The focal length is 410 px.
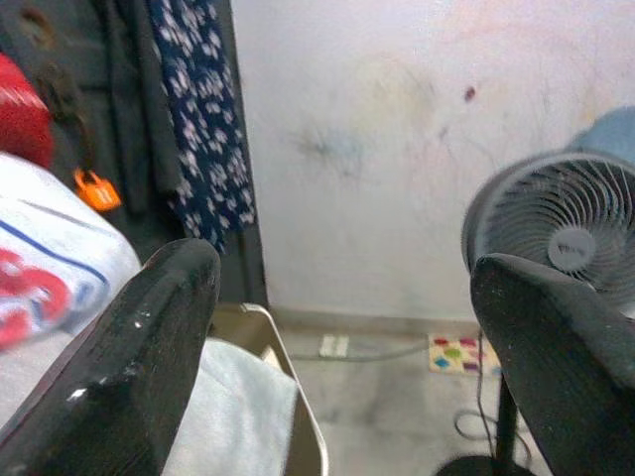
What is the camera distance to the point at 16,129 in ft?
1.22

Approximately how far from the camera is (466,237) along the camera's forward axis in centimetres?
59.8

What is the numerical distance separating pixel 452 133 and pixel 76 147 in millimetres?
1019

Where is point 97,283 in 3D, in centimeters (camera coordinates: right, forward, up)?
(-18.5, 33.1, -3.6)

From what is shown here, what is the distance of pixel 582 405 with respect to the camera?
0.209 ft

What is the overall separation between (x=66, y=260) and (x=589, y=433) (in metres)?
0.35

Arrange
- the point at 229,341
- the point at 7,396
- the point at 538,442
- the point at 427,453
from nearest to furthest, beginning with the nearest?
the point at 538,442 → the point at 7,396 → the point at 229,341 → the point at 427,453

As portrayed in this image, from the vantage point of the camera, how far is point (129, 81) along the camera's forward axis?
0.80m

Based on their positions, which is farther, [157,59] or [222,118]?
[222,118]

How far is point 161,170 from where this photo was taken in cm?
83.8

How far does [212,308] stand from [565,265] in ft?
1.93

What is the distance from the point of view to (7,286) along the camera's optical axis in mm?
268

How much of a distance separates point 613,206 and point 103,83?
2.929 ft

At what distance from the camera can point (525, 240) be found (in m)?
0.57

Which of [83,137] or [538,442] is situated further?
[83,137]

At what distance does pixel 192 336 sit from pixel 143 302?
19mm

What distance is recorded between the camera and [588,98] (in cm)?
114.2

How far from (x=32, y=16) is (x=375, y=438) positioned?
115.1 centimetres

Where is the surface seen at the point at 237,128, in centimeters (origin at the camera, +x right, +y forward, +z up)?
(-23.8, 114.7, 31.7)

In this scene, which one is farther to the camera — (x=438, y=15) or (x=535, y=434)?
(x=438, y=15)

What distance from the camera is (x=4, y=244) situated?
0.28m

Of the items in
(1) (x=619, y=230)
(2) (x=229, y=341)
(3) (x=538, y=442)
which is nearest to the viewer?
(3) (x=538, y=442)

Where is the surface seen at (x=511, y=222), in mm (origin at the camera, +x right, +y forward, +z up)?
(267, 563, 24)
